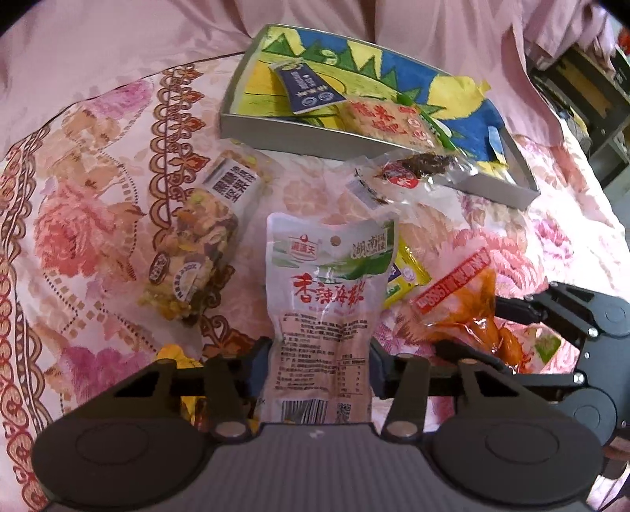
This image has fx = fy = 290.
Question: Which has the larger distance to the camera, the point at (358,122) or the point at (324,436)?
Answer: The point at (358,122).

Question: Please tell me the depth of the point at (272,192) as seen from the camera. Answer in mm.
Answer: Roughly 216 mm.

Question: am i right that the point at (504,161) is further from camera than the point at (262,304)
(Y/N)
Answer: Y.

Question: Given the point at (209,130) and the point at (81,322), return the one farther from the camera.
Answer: The point at (209,130).

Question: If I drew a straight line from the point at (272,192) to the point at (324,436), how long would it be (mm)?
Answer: Roughly 190 mm.

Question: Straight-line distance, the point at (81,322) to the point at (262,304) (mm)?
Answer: Roughly 125 mm.

